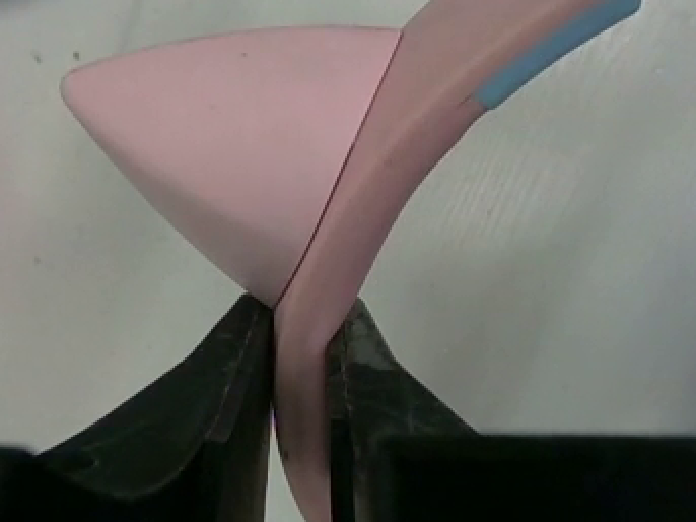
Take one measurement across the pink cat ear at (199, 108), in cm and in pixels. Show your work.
True span ≈ 4.2 cm
Edge pixels: (98, 63), (340, 170)
Span in pixels = √((340 - 98)² + (170 - 63)²) = 265 px
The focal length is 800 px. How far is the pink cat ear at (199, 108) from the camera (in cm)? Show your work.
Distance = focal length × true span / span in pixels = 800 × 4.2 / 265 = 12.7 cm
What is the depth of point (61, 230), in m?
0.48
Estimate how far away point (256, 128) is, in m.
0.12
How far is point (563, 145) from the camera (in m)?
0.43
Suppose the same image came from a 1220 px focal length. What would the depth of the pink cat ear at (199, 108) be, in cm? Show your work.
Distance = focal length × true span / span in pixels = 1220 × 4.2 / 265 = 19.3 cm
